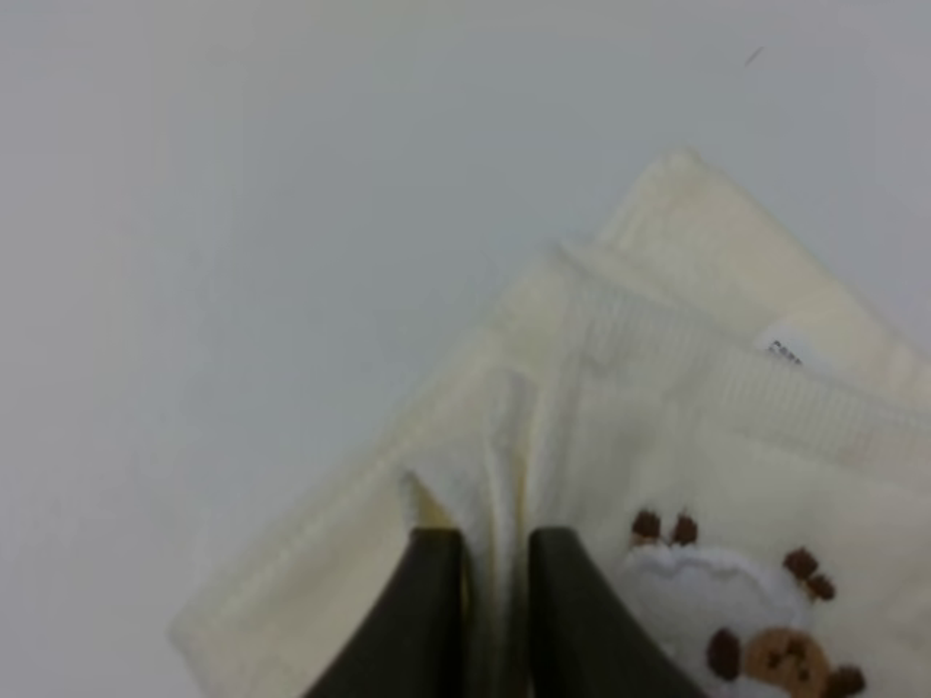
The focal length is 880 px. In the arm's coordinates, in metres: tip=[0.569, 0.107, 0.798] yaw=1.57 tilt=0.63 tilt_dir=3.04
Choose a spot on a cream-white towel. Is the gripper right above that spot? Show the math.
Cream-white towel: pixel (626, 438)
Going straight down, the gripper lands at: (485, 571)
Offset right in the picture ≈ 0.031 m
Offset up in the picture ≈ 0.023 m
Picture right, in the arm's axes = (cos(yaw), sin(yaw)) = (cos(1.57), sin(1.57)) = (0.001, 1.000)
Picture up, in the arm's axes = (-sin(yaw), cos(yaw)) = (-1.000, 0.001)
Move = offset right × picture right + offset up × picture up = 0.031 × (0.001, 1.000) + 0.023 × (-1.000, 0.001) = (-0.023, 0.031) m
New position = tip + move = (0.569, 0.107) + (-0.023, 0.031) = (0.546, 0.138) m
Length of the move = √((-0.023)² + 0.031²) = 0.039 m
Lined up (within 0.02 m)? 0.039 ≥ 0.02, so no
